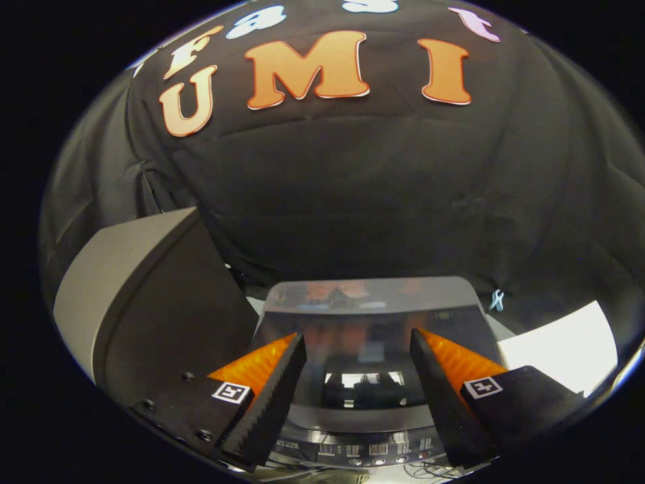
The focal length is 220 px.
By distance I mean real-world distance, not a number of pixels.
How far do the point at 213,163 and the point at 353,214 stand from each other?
1.913 ft

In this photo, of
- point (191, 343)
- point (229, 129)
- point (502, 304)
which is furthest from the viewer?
point (502, 304)

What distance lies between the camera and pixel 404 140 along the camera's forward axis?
1.856ft

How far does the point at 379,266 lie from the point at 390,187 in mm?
392

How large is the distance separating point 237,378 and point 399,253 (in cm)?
82.4

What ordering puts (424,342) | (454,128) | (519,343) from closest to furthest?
(424,342), (519,343), (454,128)

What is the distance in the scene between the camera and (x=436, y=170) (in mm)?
599

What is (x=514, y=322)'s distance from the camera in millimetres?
739

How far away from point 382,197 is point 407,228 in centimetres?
16.5

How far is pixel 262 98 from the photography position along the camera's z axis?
0.539 metres

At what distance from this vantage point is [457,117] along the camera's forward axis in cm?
47.0

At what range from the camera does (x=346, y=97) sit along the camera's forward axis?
509 mm

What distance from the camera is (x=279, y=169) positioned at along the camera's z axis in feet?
2.304

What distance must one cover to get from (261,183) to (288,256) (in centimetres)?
38.2

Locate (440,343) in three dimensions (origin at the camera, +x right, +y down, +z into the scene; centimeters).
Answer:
(7.4, 7.6, 11.4)

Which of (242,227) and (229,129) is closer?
(229,129)

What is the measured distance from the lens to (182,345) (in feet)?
0.655

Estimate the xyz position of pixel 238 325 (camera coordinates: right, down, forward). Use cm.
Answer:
(-15.1, 16.1, 34.0)

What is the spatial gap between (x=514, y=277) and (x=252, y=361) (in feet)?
3.594

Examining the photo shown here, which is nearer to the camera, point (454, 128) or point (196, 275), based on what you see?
point (196, 275)

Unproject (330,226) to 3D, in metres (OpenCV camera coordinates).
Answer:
(0.027, -0.067, 0.812)

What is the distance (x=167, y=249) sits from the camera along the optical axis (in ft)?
0.688

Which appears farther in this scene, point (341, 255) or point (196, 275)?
point (341, 255)
